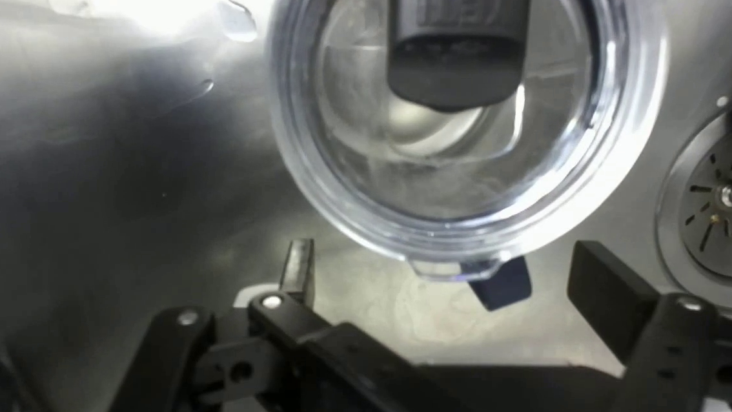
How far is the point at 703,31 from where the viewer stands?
0.21 metres

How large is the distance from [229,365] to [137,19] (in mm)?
150

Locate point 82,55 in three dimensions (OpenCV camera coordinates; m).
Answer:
(-0.114, -0.061, 0.189)

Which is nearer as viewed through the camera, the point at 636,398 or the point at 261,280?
the point at 636,398

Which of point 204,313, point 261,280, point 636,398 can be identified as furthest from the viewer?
point 261,280

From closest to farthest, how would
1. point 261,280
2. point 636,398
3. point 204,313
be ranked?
point 636,398
point 204,313
point 261,280

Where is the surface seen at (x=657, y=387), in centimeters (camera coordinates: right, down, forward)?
(4.8, 3.0, 8.0)

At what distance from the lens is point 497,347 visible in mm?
253

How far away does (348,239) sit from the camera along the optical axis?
229 millimetres

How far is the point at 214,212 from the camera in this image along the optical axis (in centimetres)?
21.7

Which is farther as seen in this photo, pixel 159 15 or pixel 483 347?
pixel 483 347

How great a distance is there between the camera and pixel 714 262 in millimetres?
245

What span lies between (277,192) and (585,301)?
0.437 feet

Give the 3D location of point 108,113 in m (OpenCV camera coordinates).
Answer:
(-0.108, -0.039, 0.196)

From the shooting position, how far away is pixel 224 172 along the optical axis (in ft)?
0.70

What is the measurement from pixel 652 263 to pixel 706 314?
0.14 m

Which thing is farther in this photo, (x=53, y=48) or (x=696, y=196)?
(x=696, y=196)

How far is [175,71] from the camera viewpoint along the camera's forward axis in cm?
19.6

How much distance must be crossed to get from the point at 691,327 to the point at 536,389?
41 mm

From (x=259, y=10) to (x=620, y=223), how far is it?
195mm

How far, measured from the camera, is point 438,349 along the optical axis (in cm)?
25.1

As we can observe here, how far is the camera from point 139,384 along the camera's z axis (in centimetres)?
8.6

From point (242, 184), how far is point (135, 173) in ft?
0.15
